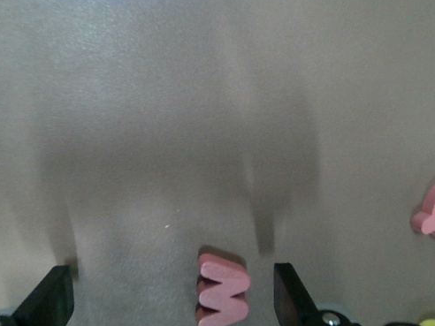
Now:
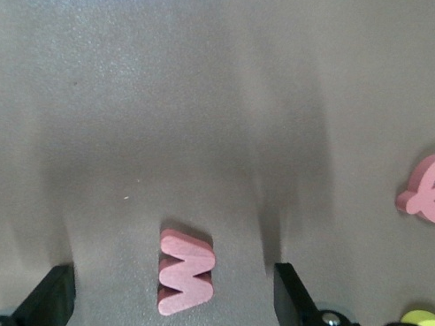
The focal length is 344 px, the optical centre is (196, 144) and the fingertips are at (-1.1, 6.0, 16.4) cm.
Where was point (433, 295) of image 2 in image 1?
out of view
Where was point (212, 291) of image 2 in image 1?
[247, 310]
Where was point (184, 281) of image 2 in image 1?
[222, 301]
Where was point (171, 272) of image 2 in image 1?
[210, 294]
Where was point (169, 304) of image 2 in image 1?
[208, 323]
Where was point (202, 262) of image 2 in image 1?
[238, 284]
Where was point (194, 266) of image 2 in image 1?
[230, 287]
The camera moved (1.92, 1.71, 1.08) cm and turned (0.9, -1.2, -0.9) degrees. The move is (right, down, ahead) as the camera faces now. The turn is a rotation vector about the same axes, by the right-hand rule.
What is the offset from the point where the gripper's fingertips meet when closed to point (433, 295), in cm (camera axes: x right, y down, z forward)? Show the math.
In image 1: out of view, so can't triangulate
Depth ≈ 16.7 cm
Right of the camera ≈ 11.7 cm
Down from the camera ≈ 7.4 cm
Offset = (right, down, depth) - fingertips = (11.7, 7.4, 16.7) - (-1.1, 6.0, 16.4) = (12.8, 1.4, 0.3) cm
Between the fingers? no
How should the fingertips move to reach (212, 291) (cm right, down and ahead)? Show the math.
In image 1: (247, 310)
Lens distortion: small
Corrected for the turn = (247, 310) rotated by (-0.9, 1.2, 0.9) degrees = (252, 318)
Shift in x = 252 - 212 = 40 px
Pixels from centre = 252 - 196 = 56 px
Depth = (focal length * move right - pixels from centre * move ahead) / shift = (344 * 1.92 - 56 * 1.08) / 40 = (660.48 - 60.48) / 40 = 600 / 40 = 15.0 cm
Right of the camera = (x - centre x) * depth / focal length = (212 - 196) * 15.0 / 344 = 0.7 cm
Down from the camera = (y - centre y) * depth / focal length = (291 - 144) * 15.0 / 344 = 6.4 cm
Offset = (right, down, depth) - fingertips = (0.7, 6.4, 15.0) - (-1.1, 6.0, 16.4) = (1.8, 0.4, -1.4) cm
Between the fingers? yes
